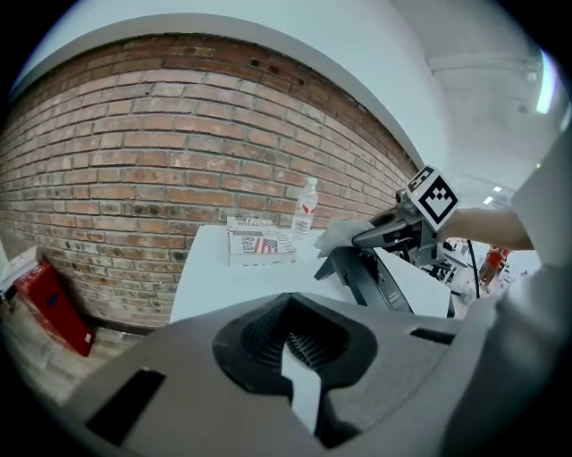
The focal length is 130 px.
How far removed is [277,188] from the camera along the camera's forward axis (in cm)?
51.9

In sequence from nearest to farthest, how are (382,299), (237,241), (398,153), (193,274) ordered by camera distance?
1. (382,299)
2. (193,274)
3. (237,241)
4. (398,153)

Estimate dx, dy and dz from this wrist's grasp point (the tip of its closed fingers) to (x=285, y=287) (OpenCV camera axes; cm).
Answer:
(-1.2, 6.7, 14.5)

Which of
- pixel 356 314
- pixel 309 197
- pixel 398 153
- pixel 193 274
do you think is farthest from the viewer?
pixel 398 153

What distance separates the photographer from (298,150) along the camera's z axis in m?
0.49

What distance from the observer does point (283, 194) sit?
1.764ft

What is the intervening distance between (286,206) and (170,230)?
1.515ft

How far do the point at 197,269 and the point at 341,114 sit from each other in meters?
0.81

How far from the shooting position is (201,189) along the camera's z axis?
405mm

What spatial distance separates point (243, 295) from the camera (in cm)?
21.2

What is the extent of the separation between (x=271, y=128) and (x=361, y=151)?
0.51 meters

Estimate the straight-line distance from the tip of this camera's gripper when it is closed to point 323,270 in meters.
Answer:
0.18

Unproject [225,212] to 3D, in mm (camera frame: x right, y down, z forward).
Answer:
(-226, -54, 468)

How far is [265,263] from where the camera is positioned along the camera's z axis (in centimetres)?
31.3

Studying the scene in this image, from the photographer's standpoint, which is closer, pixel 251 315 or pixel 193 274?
pixel 251 315

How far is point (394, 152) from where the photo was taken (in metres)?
0.75

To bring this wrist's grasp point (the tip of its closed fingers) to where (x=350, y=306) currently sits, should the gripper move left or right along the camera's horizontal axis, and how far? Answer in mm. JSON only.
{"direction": "right", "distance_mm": 34}

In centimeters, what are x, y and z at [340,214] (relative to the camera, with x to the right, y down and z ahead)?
(29.1, -7.2, 71.6)

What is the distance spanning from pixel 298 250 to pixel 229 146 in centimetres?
41.7

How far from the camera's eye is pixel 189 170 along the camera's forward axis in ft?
1.20

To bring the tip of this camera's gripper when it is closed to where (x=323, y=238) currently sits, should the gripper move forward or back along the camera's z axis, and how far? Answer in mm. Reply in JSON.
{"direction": "forward", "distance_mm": 164}

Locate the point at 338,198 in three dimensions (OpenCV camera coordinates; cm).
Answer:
(26.4, -15.2, 66.8)

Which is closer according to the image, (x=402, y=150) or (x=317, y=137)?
(x=317, y=137)

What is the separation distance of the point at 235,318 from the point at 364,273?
0.22 metres

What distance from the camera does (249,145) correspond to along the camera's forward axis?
41.8cm

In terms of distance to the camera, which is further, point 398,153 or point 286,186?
point 398,153

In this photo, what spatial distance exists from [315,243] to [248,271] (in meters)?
0.16
